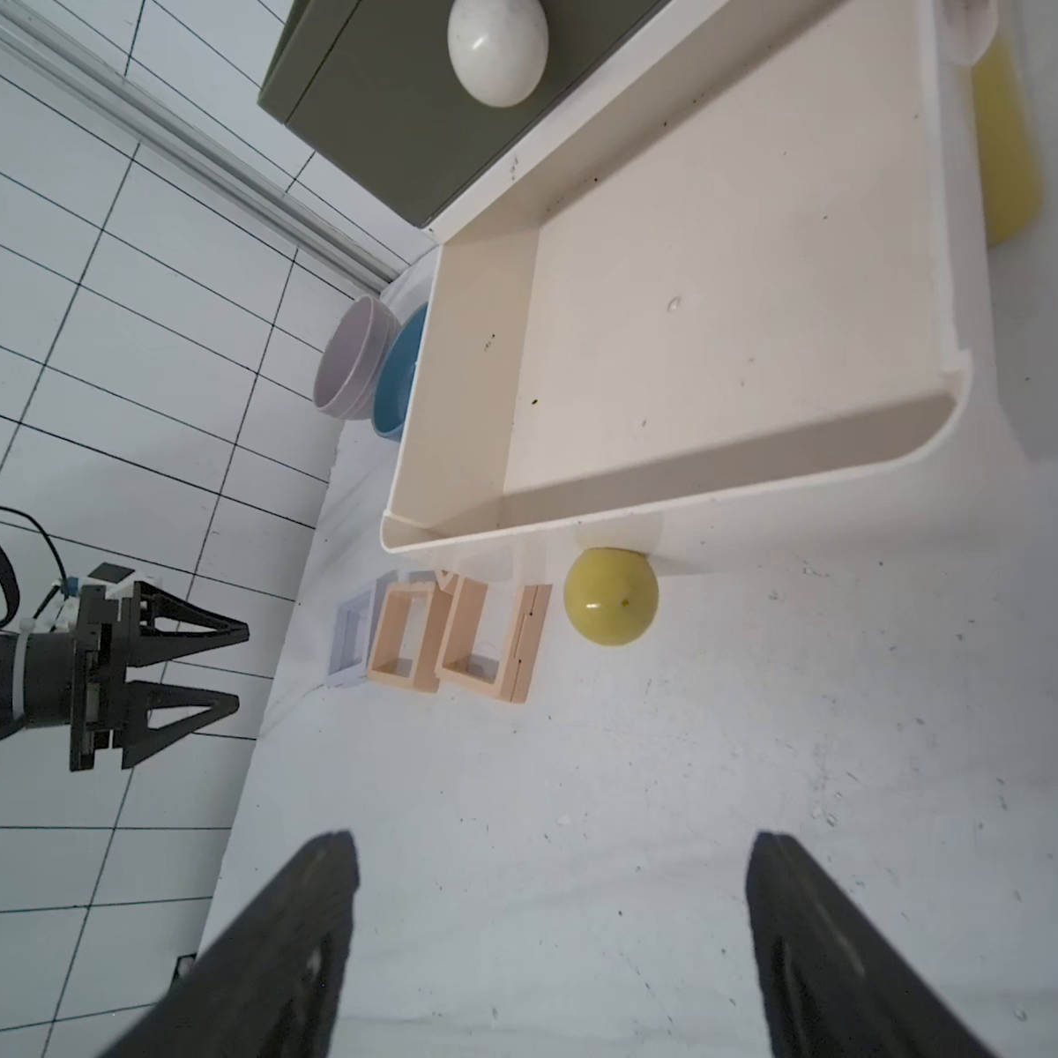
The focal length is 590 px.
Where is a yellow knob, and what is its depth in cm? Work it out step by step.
Pixel: (610, 597)
Edge pixels: (564, 596), (659, 596)
Span in pixels = 659 - 564 = 95 px
True span ≈ 2.8 cm
Distance = focal length · true span / span in pixels = 590 · 2.8 / 95 = 17.4 cm
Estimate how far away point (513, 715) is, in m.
0.340
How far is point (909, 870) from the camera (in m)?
0.188
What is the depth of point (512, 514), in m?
0.261
